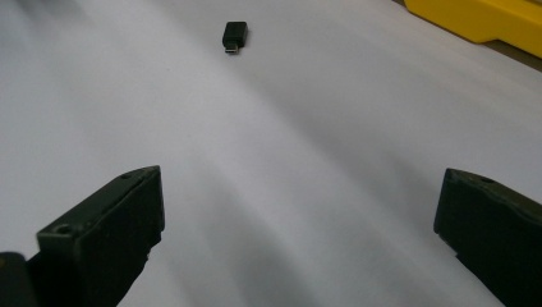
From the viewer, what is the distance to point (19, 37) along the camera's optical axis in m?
0.219

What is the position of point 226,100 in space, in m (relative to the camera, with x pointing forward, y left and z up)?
(0.167, 0.026, 0.032)

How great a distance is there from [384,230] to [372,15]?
15.0cm

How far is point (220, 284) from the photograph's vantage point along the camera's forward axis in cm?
11.7

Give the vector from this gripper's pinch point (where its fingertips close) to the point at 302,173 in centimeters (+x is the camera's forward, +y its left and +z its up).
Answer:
(2.7, -0.7, -0.3)

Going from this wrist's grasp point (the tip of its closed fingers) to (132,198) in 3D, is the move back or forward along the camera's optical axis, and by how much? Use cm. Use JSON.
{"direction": "back", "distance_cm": 4.3}

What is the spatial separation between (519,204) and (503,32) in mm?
139

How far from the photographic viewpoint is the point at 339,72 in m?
0.170

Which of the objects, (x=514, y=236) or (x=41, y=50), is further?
(x=41, y=50)

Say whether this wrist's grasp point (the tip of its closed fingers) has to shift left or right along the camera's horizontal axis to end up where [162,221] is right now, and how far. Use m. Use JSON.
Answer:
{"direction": "left", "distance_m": 0.042}

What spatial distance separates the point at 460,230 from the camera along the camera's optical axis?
0.257 ft

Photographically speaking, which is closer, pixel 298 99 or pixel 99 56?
pixel 298 99

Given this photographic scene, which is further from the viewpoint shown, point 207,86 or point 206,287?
point 207,86

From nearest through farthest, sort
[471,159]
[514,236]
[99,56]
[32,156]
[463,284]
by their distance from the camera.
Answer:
1. [514,236]
2. [463,284]
3. [471,159]
4. [32,156]
5. [99,56]

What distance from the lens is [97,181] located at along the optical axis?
0.485ft

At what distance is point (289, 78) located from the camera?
171 millimetres

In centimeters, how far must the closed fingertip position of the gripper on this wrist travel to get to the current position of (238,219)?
3.9

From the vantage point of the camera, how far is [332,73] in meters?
0.170

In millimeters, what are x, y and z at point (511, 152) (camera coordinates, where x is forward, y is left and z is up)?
(135, -118, 0)

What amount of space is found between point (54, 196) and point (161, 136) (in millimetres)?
63

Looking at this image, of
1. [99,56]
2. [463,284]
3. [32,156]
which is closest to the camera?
[463,284]

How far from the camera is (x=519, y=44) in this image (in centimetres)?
15.2

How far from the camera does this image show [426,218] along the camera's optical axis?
12.3 centimetres

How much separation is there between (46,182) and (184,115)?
3.23 inches

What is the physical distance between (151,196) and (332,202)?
0.082 meters

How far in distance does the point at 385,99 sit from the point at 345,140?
3.6cm

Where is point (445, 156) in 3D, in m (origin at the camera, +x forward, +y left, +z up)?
(0.137, -0.087, -0.002)
